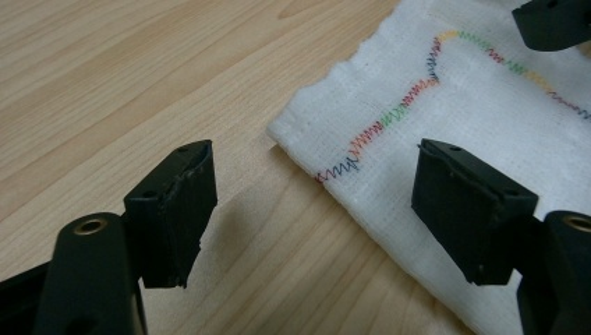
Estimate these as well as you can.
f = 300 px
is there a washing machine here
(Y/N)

N.

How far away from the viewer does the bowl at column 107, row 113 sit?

I can't answer that: there isn't a bowl in the photo.

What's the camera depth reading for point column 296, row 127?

Around 10.8 cm.

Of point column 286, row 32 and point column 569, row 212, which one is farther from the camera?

Point column 286, row 32.

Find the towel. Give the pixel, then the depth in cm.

column 473, row 90, 12.6 cm

